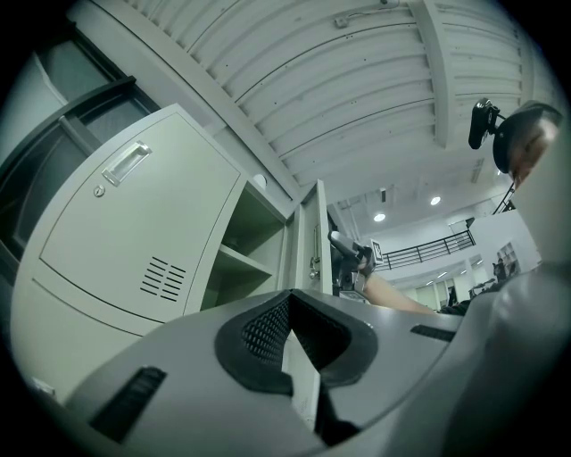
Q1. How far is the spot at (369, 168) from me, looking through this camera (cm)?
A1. 128.5 cm

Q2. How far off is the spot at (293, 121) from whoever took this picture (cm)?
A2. 111.2 cm

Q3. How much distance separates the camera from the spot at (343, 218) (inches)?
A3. 217.4 in

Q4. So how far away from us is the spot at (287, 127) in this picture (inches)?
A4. 45.8 in

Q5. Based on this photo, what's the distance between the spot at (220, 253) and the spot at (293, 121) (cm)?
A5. 134.6 cm

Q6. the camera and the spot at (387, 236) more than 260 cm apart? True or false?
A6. true

